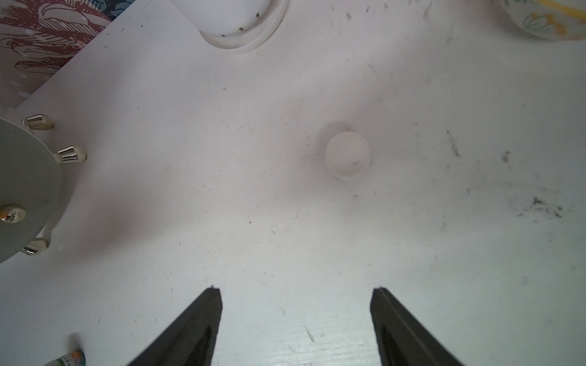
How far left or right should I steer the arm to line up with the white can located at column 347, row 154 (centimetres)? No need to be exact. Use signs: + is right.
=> 4
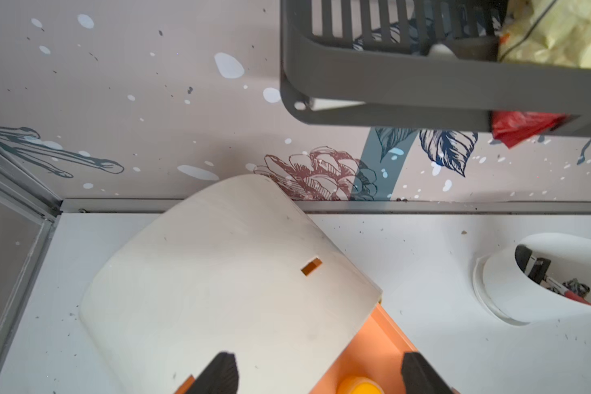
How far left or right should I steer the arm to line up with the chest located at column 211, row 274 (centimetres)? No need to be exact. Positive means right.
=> -8
